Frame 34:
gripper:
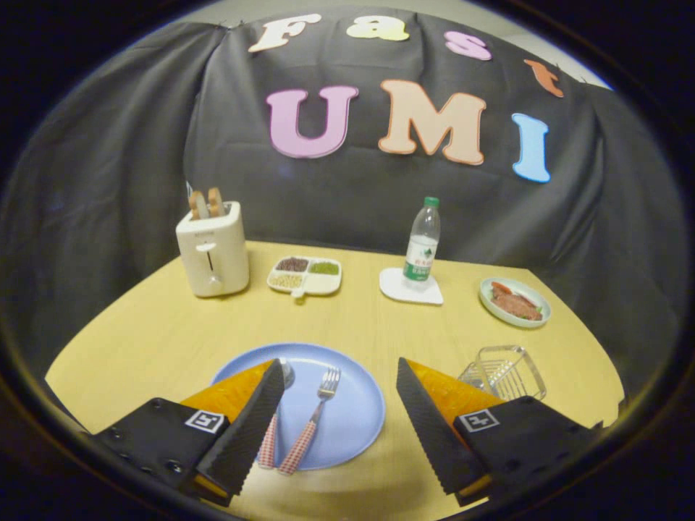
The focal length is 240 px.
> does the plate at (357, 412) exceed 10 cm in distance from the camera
Yep.
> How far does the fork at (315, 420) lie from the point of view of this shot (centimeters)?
Looks like 21.5 cm.
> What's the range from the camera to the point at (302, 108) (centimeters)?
It's about 56.8 cm away.
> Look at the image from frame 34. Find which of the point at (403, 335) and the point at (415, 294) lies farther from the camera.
I'd go with the point at (415, 294).
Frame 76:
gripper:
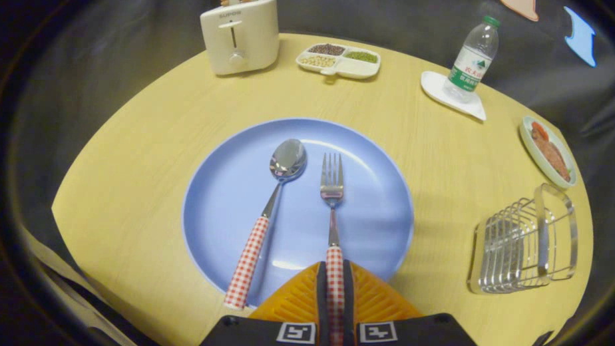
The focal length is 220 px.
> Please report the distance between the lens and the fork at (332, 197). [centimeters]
About 20.5 cm.
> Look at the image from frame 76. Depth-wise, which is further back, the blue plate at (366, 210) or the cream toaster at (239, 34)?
That's the cream toaster.
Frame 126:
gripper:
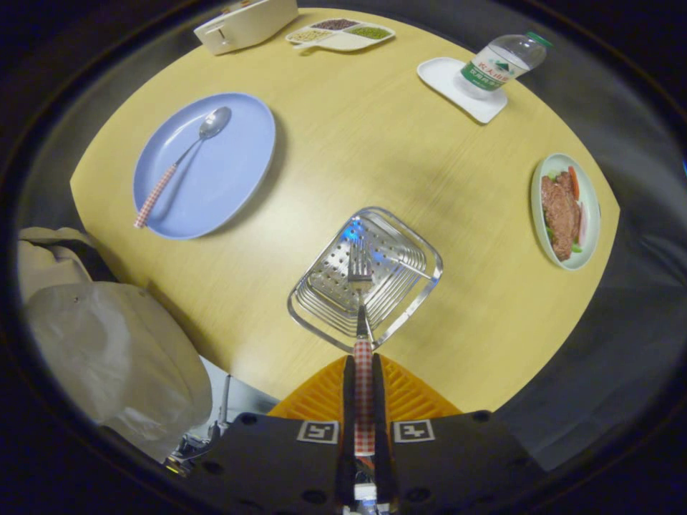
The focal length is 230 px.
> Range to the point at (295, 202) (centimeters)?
It's roughly 24.9 cm from the lens.
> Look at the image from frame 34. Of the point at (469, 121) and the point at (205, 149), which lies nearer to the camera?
Should be the point at (469, 121).
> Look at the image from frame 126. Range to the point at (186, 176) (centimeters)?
23.8 cm, roughly.
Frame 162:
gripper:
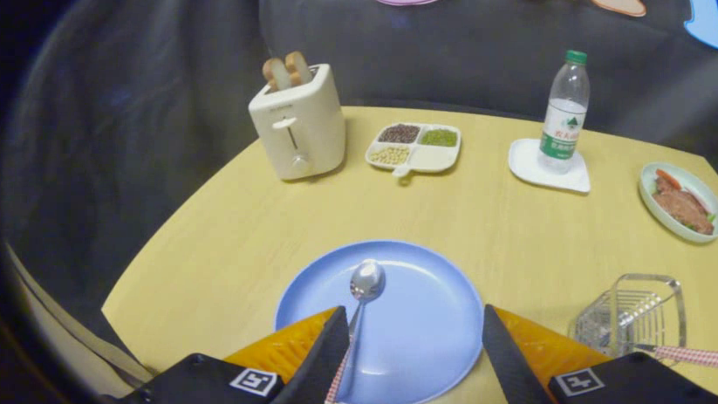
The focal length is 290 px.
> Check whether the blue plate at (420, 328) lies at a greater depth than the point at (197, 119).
Nope.
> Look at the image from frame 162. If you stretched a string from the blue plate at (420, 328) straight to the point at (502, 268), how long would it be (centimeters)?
About 12.4 cm.
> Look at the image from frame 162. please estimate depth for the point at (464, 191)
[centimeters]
Roughly 40.3 cm from the viewpoint.
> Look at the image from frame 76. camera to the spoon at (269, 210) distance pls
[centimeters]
Maybe 19.4 cm.
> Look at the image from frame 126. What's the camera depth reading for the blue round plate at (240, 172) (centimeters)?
Estimated at 23.7 cm.
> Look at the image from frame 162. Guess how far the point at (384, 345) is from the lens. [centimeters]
It's 24.7 cm away.
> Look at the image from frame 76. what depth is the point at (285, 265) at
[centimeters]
Roughly 17.7 cm.
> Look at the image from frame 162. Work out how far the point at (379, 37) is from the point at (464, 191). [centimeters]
Around 50.0 cm.
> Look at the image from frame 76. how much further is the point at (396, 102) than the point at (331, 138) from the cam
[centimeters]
7.2 cm, approximately.
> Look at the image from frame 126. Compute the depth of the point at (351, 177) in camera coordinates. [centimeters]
It's 24.5 cm away.
